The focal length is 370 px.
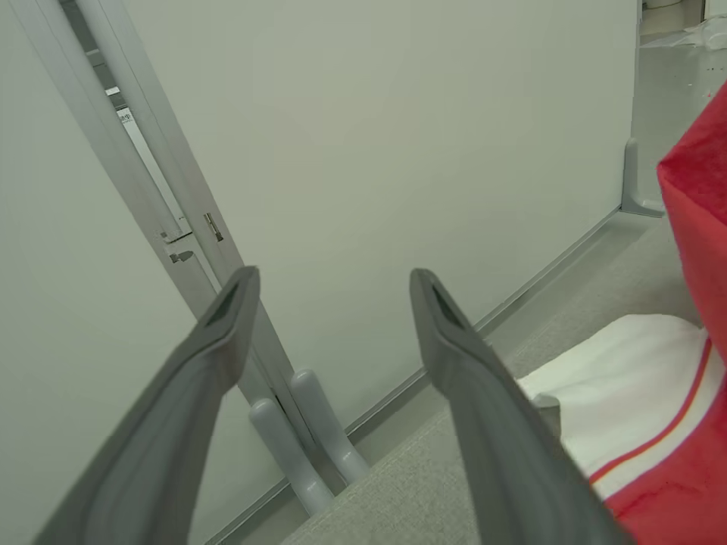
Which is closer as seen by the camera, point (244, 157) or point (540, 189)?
point (244, 157)

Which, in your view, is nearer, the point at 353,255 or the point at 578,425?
the point at 578,425

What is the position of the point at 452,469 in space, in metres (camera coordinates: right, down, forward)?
(0.063, 0.141, 0.275)

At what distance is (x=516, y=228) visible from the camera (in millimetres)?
687

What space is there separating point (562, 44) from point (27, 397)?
879 millimetres

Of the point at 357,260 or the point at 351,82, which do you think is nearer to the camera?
the point at 351,82

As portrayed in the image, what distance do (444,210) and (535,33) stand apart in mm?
311

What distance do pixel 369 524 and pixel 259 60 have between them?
422 mm

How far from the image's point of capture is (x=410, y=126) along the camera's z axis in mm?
495

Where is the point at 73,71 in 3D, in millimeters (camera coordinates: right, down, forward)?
(-248, -173, 280)

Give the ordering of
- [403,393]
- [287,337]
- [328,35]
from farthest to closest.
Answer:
[403,393], [287,337], [328,35]

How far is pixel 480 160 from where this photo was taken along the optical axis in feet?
1.923

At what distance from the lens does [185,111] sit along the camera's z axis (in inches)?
13.37

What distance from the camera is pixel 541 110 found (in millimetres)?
635

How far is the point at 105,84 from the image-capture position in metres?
0.296

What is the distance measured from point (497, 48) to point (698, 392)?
0.493m

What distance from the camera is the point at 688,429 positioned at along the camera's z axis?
0.242m

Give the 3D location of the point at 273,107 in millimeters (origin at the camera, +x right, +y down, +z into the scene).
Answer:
(-97, -180, 386)

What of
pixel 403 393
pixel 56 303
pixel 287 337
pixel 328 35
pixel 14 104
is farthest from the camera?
pixel 403 393

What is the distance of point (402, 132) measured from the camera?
49.0 centimetres

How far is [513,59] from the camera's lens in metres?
0.568

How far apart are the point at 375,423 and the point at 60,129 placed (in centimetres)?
57.3

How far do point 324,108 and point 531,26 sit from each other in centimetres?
38.5
